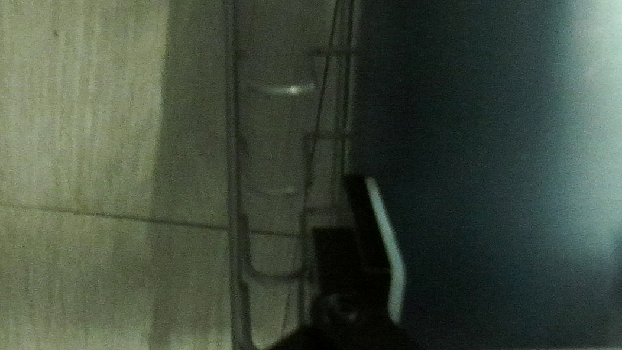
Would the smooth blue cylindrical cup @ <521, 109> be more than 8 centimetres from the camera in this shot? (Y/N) Y
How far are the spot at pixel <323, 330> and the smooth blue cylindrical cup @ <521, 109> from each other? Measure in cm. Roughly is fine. 6 centimetres
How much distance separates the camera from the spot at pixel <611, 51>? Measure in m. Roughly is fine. 0.13 metres
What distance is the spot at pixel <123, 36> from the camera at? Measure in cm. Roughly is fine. 20 centimetres
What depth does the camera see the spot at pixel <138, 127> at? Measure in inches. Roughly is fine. 8 inches
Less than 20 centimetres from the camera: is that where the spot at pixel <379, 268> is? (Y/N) Y
